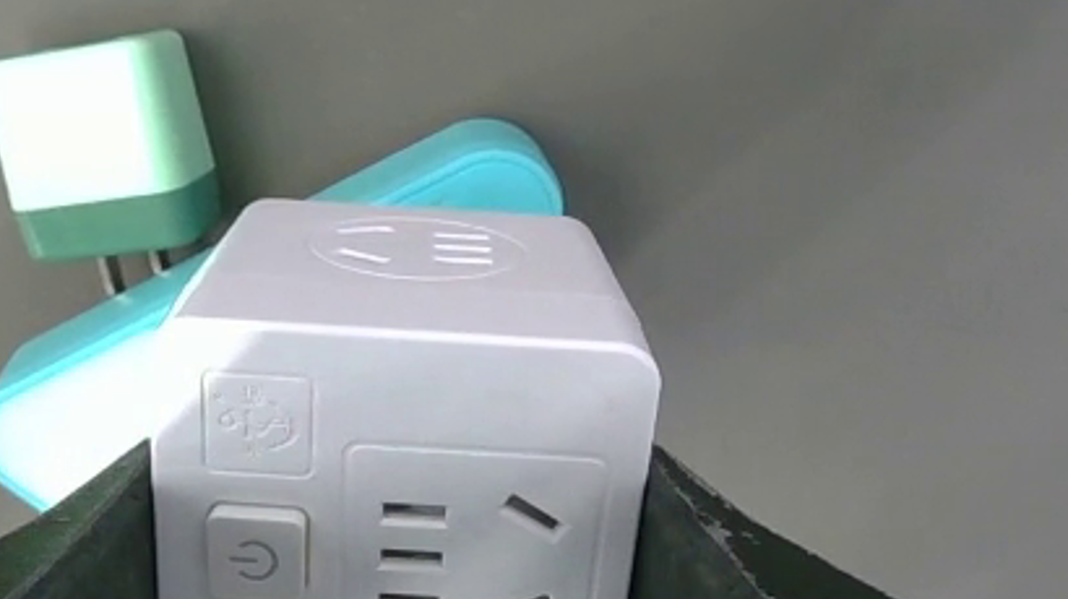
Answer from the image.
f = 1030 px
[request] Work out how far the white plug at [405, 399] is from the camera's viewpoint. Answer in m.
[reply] 0.114 m
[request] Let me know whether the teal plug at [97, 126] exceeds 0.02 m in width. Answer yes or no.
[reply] yes
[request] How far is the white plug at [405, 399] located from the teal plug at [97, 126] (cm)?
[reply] 13.1 cm
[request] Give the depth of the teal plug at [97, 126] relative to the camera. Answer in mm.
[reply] 215 mm
